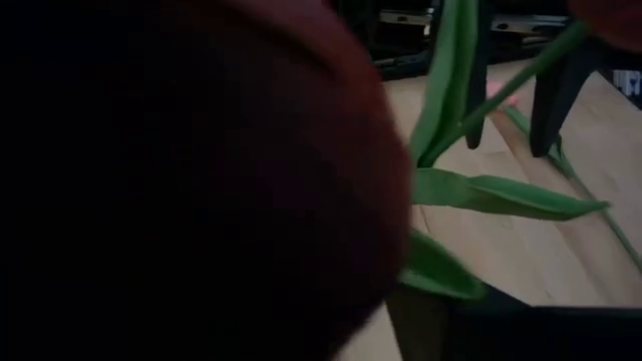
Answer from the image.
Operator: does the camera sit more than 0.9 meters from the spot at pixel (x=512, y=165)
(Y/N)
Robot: N
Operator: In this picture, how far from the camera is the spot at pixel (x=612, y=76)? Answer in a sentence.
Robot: The estimated depth of the spot at pixel (x=612, y=76) from the camera is 0.458 meters.
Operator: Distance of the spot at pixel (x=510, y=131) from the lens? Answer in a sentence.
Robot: The depth at the spot at pixel (x=510, y=131) is 0.413 meters.
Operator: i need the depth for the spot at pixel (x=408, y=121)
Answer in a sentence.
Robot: The distance from the camera to the spot at pixel (x=408, y=121) is 0.434 meters.
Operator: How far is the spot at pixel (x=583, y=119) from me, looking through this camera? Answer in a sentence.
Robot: The distance between the lens and the spot at pixel (x=583, y=119) is 0.418 meters.
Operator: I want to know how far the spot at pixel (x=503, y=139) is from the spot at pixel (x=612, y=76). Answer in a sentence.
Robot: The Euclidean distance from the spot at pixel (x=503, y=139) to the spot at pixel (x=612, y=76) measures 0.216 meters.
